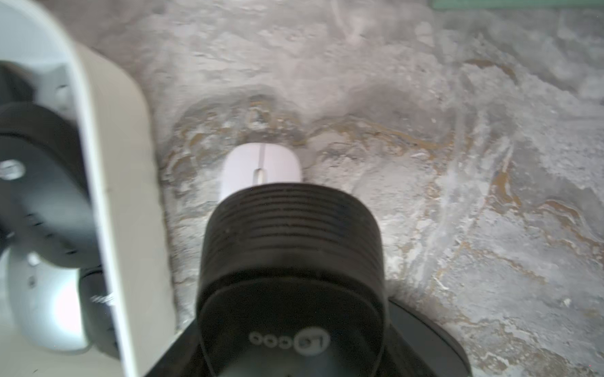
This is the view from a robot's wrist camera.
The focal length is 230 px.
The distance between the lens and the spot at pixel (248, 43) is 16cm.
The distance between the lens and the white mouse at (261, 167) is 15cm.
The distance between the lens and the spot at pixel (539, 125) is 17cm.
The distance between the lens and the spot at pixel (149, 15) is 16cm.
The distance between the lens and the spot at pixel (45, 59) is 14cm.
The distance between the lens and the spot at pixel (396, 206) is 18cm.
